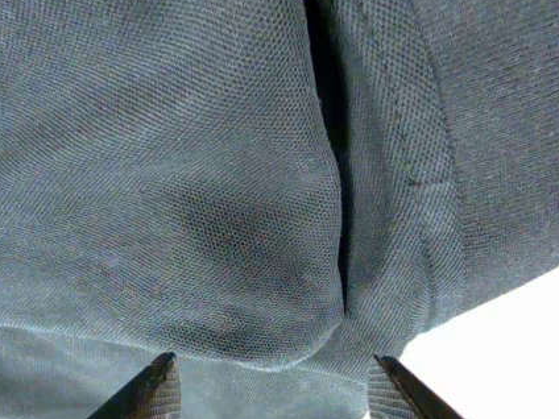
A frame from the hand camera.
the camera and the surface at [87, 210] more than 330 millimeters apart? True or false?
false
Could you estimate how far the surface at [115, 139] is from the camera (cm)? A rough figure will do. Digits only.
14
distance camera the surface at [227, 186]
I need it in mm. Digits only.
144
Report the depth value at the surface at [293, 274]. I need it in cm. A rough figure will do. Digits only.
15
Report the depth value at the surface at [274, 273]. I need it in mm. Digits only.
154
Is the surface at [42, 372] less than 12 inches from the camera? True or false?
true
